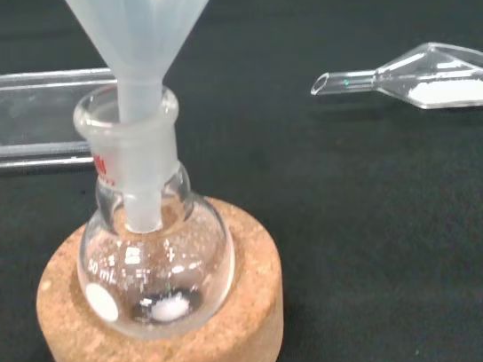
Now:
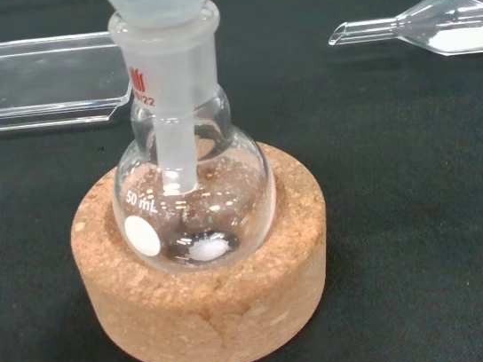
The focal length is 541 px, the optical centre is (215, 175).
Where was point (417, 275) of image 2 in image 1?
[370, 341]
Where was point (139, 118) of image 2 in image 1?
[103, 192]
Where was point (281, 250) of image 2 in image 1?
[232, 321]
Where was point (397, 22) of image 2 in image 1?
[377, 75]
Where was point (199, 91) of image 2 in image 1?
[159, 171]
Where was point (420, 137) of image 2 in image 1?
[389, 194]
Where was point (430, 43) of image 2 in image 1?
[409, 96]
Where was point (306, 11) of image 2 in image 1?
[295, 54]
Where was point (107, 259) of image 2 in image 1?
[68, 322]
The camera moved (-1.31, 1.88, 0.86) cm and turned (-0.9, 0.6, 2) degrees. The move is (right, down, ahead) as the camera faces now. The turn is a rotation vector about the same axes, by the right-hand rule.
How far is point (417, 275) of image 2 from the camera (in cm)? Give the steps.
Match in image 1: (370, 341)
Lens distortion: small
Corrected for the turn = (370, 341) rotated by (0.9, -0.6, -2) degrees = (369, 326)
Shift in y = 326 - 275 = 51 px
Pixels from centre = 326 - 175 = 151 px
Depth = (focal length * move down - pixels from centre * move ahead) / shift = (541 * 1.88 - 151 * 0.86) / 51 = (1017.08 - 129.86) / 51 = 887.22 / 51 = 17.4 cm
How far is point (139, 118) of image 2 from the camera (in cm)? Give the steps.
Match in image 1: (103, 192)
Lens distortion: small
Corrected for the turn = (103, 192) rotated by (0.9, -0.6, -2) degrees = (98, 188)
Shift in y = 188 - 118 = 70 px
Pixels from centre = 188 - 175 = 13 px
Depth = (focal length * move down - pixels from centre * move ahead) / shift = (541 * 1.88 - 13 * 0.86) / 70 = (1017.08 - 11.18) / 70 = 1005.9 / 70 = 14.4 cm
